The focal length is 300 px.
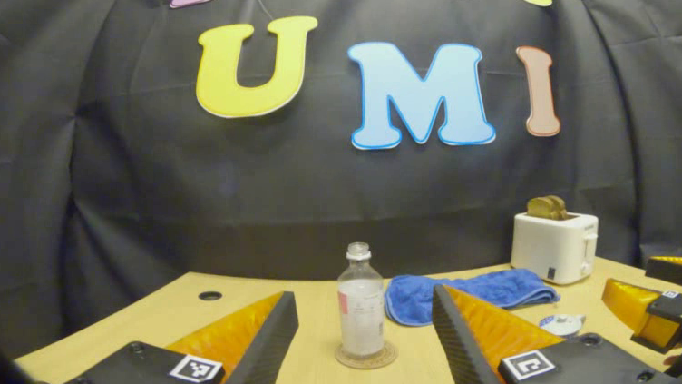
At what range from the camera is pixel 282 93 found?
2.244 ft

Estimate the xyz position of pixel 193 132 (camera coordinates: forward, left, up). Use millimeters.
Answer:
(679, 391, 167)

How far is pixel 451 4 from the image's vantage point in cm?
66.9

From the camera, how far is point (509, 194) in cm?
71.9

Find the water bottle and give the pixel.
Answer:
(360,307)

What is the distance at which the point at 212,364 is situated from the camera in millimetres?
71

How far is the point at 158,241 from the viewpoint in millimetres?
703

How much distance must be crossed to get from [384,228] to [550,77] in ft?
2.537

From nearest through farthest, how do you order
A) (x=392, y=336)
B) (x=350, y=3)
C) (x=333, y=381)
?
(x=333, y=381) → (x=392, y=336) → (x=350, y=3)

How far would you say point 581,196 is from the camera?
28.83 inches

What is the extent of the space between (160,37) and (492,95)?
104.0 centimetres

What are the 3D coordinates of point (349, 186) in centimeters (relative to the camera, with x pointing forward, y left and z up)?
(70.8, -2.1, 1.5)

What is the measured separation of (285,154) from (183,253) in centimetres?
43.0

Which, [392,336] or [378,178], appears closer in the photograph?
[392,336]

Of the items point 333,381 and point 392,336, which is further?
point 392,336

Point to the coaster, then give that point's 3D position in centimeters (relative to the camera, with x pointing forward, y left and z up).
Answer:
[366,356], at (37.2, -3.4, -28.4)

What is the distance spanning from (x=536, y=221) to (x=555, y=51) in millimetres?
701

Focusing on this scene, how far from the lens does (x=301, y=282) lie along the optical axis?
718mm

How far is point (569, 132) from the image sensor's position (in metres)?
0.713
